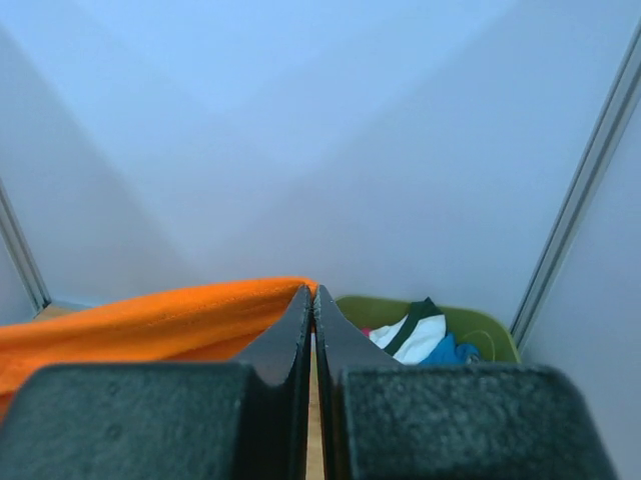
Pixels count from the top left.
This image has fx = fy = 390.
Operator: how far is pixel (478,354) from pixel (546,157) in real life
I need it in cm. Leave out the unit.
Robot: 41.7
Operator: how far is pixel (494,233) from pixel (464,255) in real life
I need it in cm. Leave out the unit.
Robot: 7.1
Operator: how far is pixel (603,287) from pixel (537,27) in real life
I need it in cm. Leave out the unit.
Robot: 38.9
Operator: How far is pixel (494,233) from where the picture was taken (cm)? Leave out the unit.
Robot: 72.8
Operator: How much depth separates pixel (537,27) from pixel (471,271) (cm)? Leave out the unit.
Robot: 23.9
Operator: Please compare pixel (546,157) and pixel (478,354) and say which is nearer to the camera.
Robot: pixel (546,157)
